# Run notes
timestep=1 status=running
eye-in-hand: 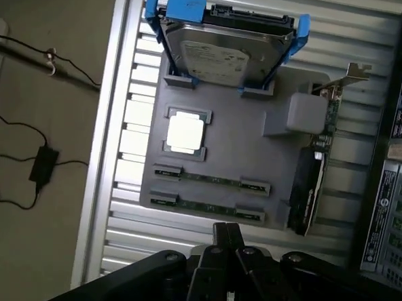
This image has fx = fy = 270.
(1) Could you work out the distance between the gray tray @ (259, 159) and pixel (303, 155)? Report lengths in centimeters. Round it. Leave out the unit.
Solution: 6
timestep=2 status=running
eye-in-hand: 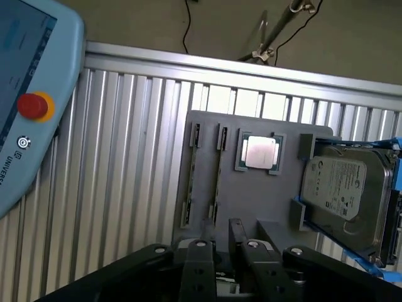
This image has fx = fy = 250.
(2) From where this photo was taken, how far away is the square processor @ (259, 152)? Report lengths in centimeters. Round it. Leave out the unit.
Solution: 33
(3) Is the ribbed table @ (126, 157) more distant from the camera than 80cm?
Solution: Nope
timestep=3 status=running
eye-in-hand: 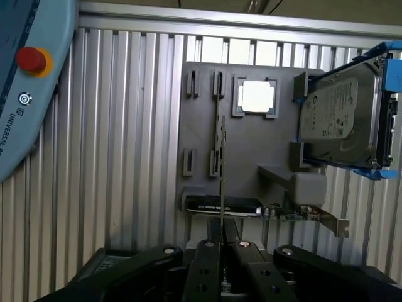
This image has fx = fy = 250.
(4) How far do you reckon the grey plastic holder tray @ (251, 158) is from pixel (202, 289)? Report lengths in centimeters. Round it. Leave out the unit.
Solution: 29
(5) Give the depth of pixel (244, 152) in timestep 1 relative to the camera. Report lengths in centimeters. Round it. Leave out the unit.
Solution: 34
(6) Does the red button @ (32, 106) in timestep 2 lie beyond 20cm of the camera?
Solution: Yep
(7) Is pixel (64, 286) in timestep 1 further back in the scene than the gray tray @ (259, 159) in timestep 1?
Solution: Yep
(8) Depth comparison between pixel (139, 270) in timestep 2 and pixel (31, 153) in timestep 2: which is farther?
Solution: pixel (31, 153) in timestep 2
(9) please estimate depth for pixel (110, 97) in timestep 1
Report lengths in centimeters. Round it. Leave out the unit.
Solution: 35
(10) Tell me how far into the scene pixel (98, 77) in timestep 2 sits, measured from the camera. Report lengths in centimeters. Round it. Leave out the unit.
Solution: 34
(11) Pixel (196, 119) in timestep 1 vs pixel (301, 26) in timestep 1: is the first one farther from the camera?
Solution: Yep
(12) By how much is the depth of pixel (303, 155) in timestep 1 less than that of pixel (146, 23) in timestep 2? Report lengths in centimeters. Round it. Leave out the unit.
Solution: 83
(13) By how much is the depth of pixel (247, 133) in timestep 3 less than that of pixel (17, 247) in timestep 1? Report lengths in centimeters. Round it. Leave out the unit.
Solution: 86
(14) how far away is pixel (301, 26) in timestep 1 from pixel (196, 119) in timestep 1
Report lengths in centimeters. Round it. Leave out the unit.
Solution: 17
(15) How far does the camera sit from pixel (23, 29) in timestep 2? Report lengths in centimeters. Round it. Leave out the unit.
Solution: 30
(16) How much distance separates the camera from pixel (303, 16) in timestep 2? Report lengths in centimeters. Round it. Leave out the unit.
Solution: 116
